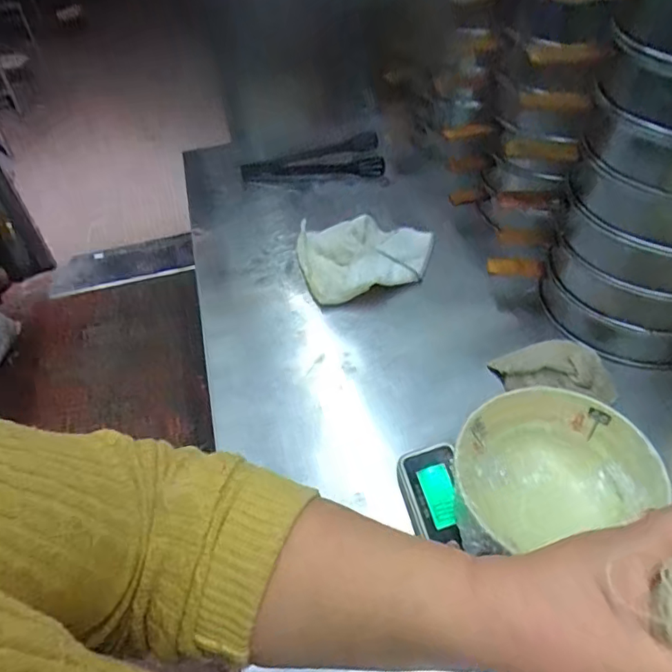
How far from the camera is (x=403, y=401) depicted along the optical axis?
2.160 ft

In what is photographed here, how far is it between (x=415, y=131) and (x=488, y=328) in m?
0.439

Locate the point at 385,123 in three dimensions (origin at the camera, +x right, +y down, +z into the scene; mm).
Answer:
(88, -380, 951)

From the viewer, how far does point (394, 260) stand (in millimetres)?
825

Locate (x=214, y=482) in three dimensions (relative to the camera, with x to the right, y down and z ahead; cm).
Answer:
(-6.5, 7.9, 28.6)

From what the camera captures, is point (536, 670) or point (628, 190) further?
point (628, 190)

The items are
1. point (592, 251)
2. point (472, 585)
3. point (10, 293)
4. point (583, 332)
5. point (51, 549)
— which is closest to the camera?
point (51, 549)

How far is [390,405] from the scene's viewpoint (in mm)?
656

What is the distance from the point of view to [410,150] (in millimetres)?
1013

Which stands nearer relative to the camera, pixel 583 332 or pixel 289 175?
pixel 583 332

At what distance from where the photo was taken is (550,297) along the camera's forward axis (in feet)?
2.372

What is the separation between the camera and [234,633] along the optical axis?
0.258 m

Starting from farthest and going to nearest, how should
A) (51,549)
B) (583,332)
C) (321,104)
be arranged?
(321,104) > (583,332) > (51,549)

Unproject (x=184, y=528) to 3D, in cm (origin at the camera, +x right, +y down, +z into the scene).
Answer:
(-7.6, 9.7, 26.7)

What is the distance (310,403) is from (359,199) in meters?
0.514

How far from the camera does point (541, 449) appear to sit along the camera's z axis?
0.519 metres

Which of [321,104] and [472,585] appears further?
[321,104]

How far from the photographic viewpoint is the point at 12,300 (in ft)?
6.243

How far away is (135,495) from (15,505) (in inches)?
3.22

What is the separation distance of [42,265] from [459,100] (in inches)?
72.10

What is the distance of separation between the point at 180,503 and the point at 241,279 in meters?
0.611

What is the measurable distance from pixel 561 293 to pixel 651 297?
4.23 inches

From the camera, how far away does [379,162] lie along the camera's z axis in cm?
100.0
